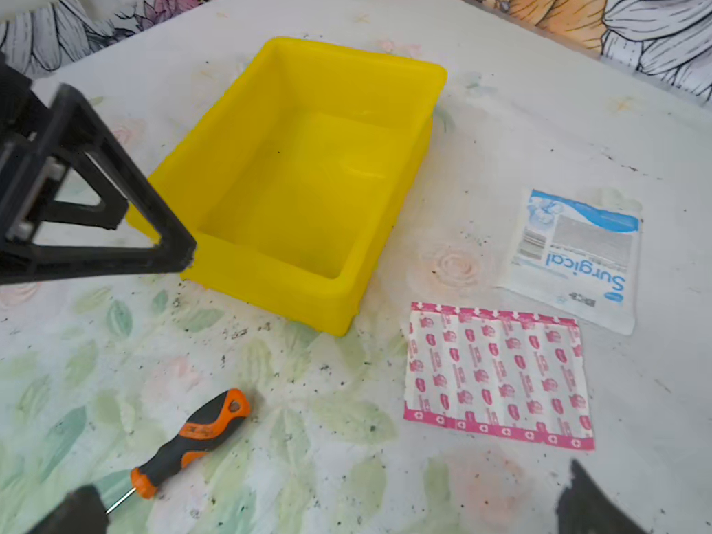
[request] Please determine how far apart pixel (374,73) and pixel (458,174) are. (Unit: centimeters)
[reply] From pixel (374,73) to pixel (458,174) it is 11.7 cm.
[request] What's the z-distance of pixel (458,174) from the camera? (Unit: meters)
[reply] Looking through the camera, pixel (458,174) is about 0.432 m away.
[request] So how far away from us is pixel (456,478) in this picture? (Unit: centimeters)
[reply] Pixel (456,478) appears at a camera distance of 29.1 cm.
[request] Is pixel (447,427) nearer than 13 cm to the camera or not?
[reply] No.
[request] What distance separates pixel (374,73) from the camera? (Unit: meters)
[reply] Relative to the camera, pixel (374,73) sits at a depth of 0.417 m.
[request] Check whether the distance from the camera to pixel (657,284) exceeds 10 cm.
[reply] Yes.
